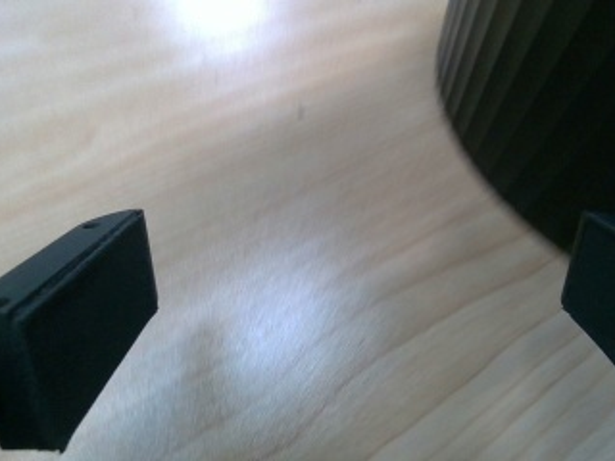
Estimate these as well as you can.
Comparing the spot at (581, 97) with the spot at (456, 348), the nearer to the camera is the spot at (581, 97).
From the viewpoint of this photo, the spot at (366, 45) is 18.2 centimetres away.
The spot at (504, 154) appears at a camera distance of 13.3 centimetres.
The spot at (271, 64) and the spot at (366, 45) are 4.3 centimetres apart.
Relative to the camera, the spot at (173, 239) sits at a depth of 14.0 centimetres.
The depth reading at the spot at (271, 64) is 17.6 centimetres.
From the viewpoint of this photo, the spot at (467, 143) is 15.1 centimetres away.
